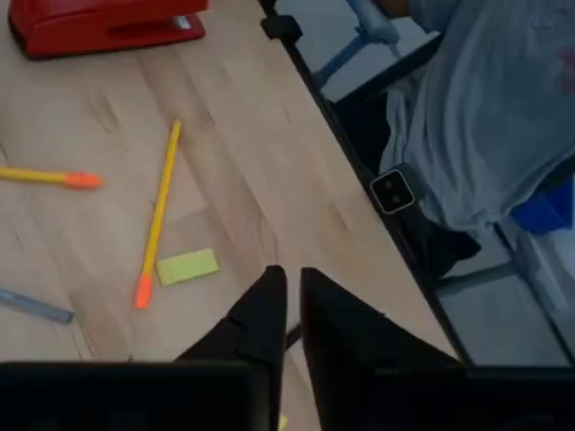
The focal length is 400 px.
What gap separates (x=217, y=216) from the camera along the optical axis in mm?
356

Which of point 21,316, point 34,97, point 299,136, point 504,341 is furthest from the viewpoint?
point 504,341

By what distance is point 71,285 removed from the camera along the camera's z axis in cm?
27.0

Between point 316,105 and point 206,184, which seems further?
point 316,105

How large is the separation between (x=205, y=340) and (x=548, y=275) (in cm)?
177.7

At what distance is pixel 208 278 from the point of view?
33.0 centimetres

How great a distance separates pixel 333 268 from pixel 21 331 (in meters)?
0.28

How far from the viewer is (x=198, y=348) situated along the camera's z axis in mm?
62

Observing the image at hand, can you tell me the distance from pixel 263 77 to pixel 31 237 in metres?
0.30

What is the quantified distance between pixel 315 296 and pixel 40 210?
0.27 m

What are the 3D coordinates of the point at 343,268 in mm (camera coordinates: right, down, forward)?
(58, 55, 420)

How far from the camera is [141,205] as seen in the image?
31.9cm

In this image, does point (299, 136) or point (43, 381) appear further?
point (299, 136)

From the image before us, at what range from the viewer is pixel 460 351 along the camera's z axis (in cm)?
47.9

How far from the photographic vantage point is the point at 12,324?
242 millimetres

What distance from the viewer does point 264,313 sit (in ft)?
0.25

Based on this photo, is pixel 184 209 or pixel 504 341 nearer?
pixel 184 209

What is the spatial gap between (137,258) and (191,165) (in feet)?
0.34

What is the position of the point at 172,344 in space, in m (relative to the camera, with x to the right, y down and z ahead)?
(-0.088, 0.099, 0.295)

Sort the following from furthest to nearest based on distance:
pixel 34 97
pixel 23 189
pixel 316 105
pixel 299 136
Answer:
pixel 316 105
pixel 299 136
pixel 34 97
pixel 23 189

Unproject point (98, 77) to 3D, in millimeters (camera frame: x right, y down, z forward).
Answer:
(-166, -121, 337)

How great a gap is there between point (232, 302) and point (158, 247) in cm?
7.8

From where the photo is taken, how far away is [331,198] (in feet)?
1.46
